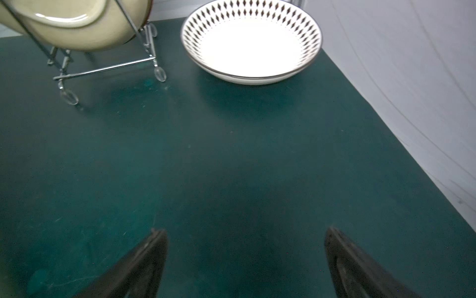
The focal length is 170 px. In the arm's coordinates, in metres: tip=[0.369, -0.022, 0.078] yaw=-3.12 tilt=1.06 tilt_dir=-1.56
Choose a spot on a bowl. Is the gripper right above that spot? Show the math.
Bowl: pixel (253, 41)
Spot straight below the gripper: (239, 251)
Error right in the image ≈ 0.022 m
Error up in the image ≈ 0.328 m
Image right, in the arm's axes = (cos(yaw), sin(yaw)) = (cos(-3.12), sin(-3.12)) = (-1.000, -0.022)
Image up, in the arm's axes = (-sin(yaw), cos(yaw)) = (0.022, -1.000)
Move = error right × image right + error up × image up = 0.022 × (-1.000, -0.022) + 0.328 × (0.022, -1.000) = (-0.015, -0.328) m
Target = tip + move = (0.369, -0.022) + (-0.015, -0.328) = (0.354, -0.350) m
Distance to move = √((-0.015)² + (-0.328)²) = 0.328 m
Lined up (within 0.02 m)? 0.328 ≥ 0.02, so no
